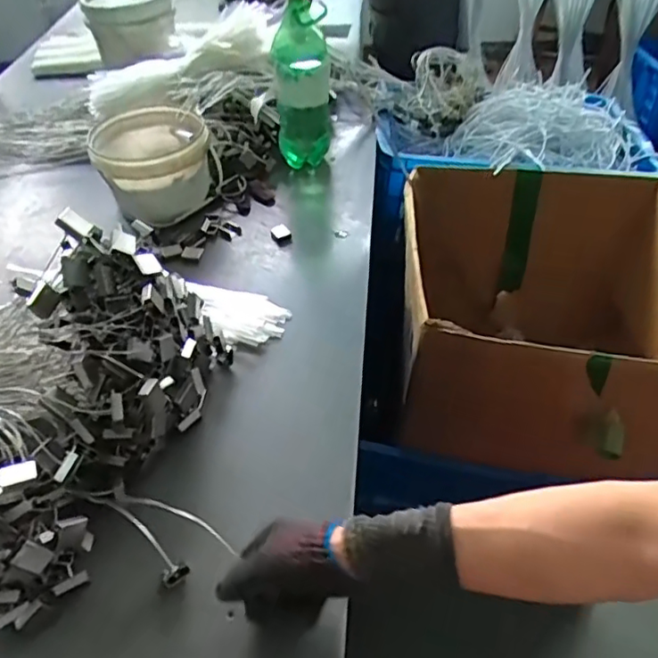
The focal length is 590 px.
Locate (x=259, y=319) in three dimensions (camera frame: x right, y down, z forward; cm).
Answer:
(-10.7, -1.4, 91.9)

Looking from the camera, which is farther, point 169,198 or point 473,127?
point 473,127

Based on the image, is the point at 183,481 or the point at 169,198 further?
the point at 169,198

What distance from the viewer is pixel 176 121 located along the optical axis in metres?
1.234

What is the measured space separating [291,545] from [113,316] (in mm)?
340

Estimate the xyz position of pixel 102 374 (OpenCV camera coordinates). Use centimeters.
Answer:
(-25.7, 5.2, 67.1)

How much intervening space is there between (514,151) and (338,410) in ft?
2.756

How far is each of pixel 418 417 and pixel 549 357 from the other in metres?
0.271

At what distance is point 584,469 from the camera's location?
1013mm

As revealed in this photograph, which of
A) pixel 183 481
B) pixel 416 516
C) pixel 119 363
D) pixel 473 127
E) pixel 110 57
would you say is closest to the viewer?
pixel 416 516

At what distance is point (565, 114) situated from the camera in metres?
1.518

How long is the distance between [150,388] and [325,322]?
40.0 cm

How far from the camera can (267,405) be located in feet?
2.686

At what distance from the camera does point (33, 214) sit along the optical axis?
122.6 centimetres

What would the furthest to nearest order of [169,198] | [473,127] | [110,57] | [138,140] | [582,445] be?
[110,57] > [473,127] > [138,140] > [169,198] > [582,445]

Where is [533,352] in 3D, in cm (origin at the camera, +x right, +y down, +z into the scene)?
(29.1, 3.4, 84.5)

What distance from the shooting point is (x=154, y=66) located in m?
1.404

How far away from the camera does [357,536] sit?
502mm

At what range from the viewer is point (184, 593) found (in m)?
0.603

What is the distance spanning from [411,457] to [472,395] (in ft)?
0.698

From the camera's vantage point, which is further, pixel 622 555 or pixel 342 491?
pixel 342 491

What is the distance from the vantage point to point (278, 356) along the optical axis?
34.82 inches

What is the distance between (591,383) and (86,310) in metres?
0.696
